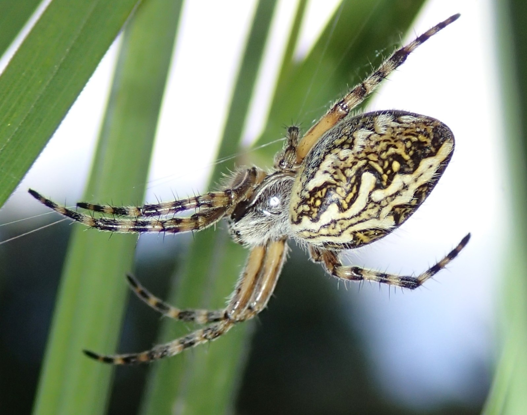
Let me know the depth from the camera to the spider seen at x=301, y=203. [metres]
The depth is 0.037 metres.
